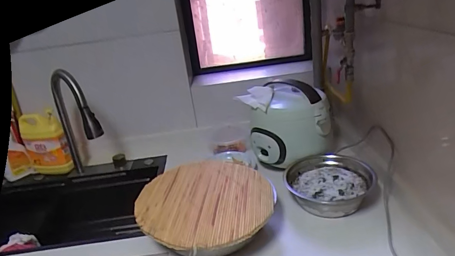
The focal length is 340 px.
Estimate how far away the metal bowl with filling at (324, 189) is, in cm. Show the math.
Edge pixels: (283, 182), (377, 182)
Actual span ≈ 25.4 cm
Span in the image = 377 - 283 = 94 px
Distance = focal length · actual span / span in the image = 340 · 25.4 / 94 = 91.9 cm
